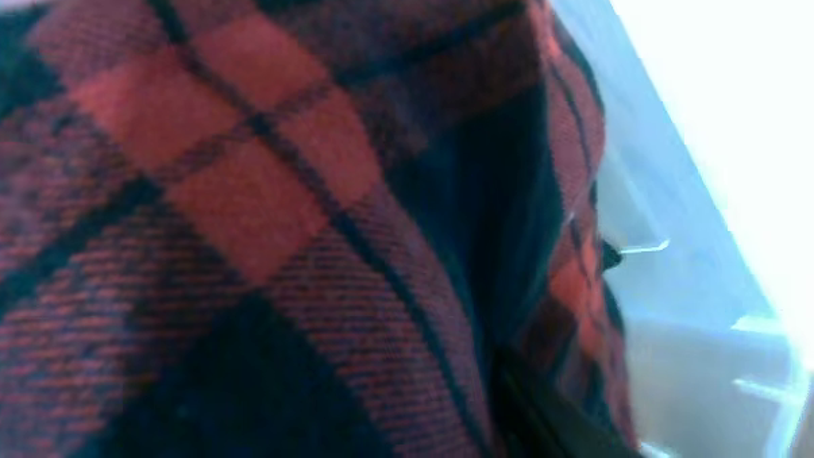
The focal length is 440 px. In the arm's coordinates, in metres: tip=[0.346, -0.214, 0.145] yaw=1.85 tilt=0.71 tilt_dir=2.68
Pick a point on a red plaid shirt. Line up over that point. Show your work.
Red plaid shirt: at (220, 215)
Spot straight below the gripper: (380, 370)
Error right in the picture ≈ -0.038 m
Error up in the picture ≈ 0.032 m
Picture right, in the arm's axes = (cos(yaw), sin(yaw)) = (cos(1.85), sin(1.85)) = (-0.276, 0.961)
Picture up, in the arm's axes = (-sin(yaw), cos(yaw)) = (-0.961, -0.276)
Move = error right × picture right + error up × picture up = -0.038 × (-0.276, 0.961) + 0.032 × (-0.961, -0.276) = (-0.020, -0.045) m
Goal = tip + move = (0.346, -0.214) + (-0.020, -0.045) = (0.326, -0.259) m
Distance to move = √((-0.020)² + (-0.045)²) = 0.049 m
Lined up before moving (within 0.02 m)? 0.049 ≥ 0.02, so no
